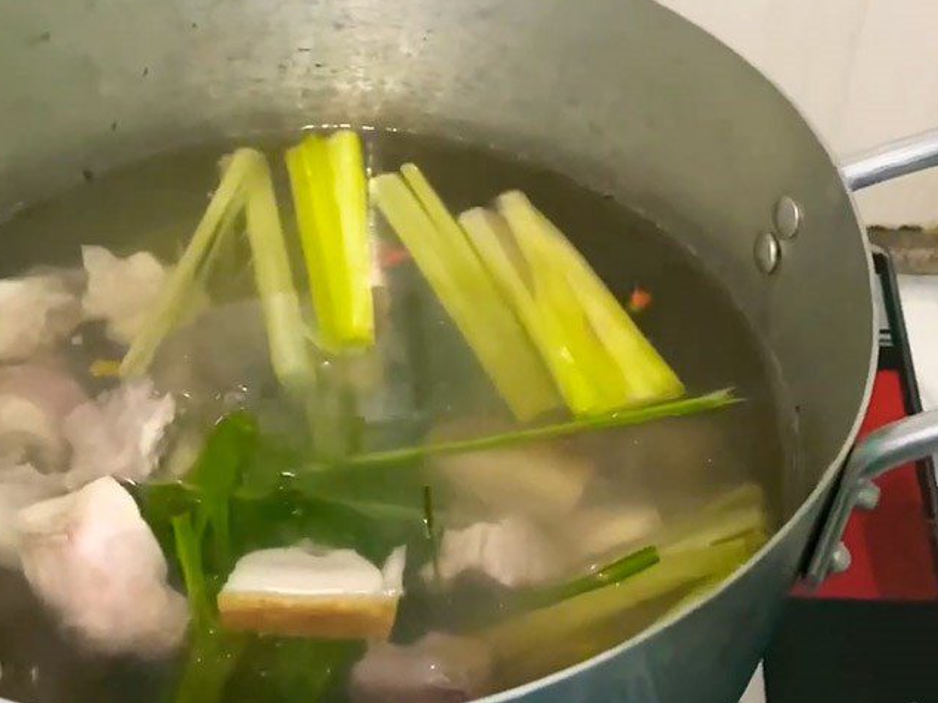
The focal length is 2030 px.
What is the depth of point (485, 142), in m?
0.563
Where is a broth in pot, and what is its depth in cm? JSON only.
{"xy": [296, 440], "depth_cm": 49.7}
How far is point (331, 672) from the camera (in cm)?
44.7
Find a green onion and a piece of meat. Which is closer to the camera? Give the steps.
Green onion: at (544, 430), depth ≈ 49.9 cm
Piece of meat: at (312, 592), depth ≈ 44.9 cm
Depths: 44.9 < 49.9
Closer: piece of meat
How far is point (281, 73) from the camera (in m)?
0.557
